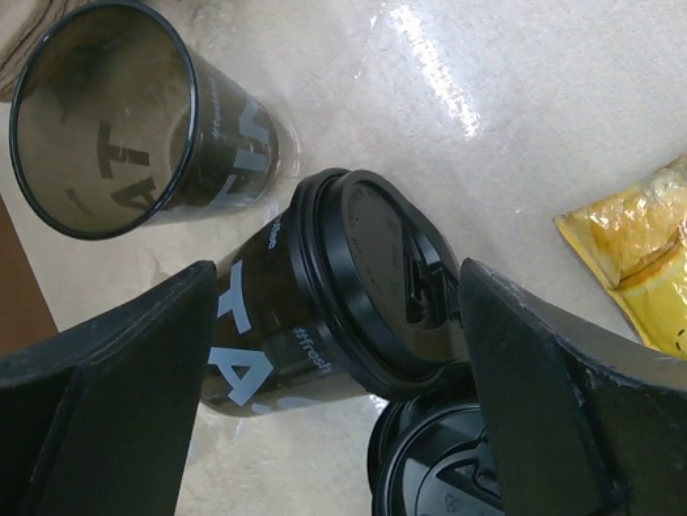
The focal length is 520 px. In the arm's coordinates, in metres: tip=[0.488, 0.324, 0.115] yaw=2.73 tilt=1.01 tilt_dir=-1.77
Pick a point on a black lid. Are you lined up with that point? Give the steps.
Black lid: at (378, 266)
Where the gripper would land if lowered vertically: (348, 271)
Offset right in the image ~ 0.007 m
Offset up in the image ~ 0.001 m
Image right, in the arm's axes = (cos(yaw), sin(yaw)) = (cos(2.73), sin(2.73)) = (-0.916, 0.400)
Image up, in the arm's axes = (-sin(yaw), cos(yaw)) = (-0.400, -0.916)
Move = offset right * image right + offset up * image up = 0.007 * (-0.916, 0.400) + 0.001 * (-0.400, -0.916) = (-0.007, 0.002) m
Target = tip + move = (0.488, 0.324) + (-0.007, 0.002) = (0.481, 0.326) m
Distance to move = sqrt((-0.007)**2 + 0.002**2) = 0.007 m
Lined up (within 0.02 m)? 0.007 < 0.02, so yes
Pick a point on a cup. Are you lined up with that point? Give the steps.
Cup: at (128, 130)
Where the gripper would land if lowered vertically: (348, 271)
Offset right in the image ~ -0.126 m
Offset up in the image ~ 0.065 m
Image right, in the arm's axes = (cos(yaw), sin(yaw)) = (cos(2.73), sin(2.73)) = (-0.916, 0.400)
Image up, in the arm's axes = (-sin(yaw), cos(yaw)) = (-0.400, -0.916)
Move = offset right * image right + offset up * image up = -0.126 * (-0.916, 0.400) + 0.065 * (-0.400, -0.916) = (0.089, -0.110) m
Target = tip + move = (0.488, 0.324) + (0.089, -0.110) = (0.577, 0.214) m
Distance to move = sqrt(0.089**2 + (-0.110)**2) = 0.141 m
Lined up (within 0.02 m)? 0.141 >= 0.02, so no
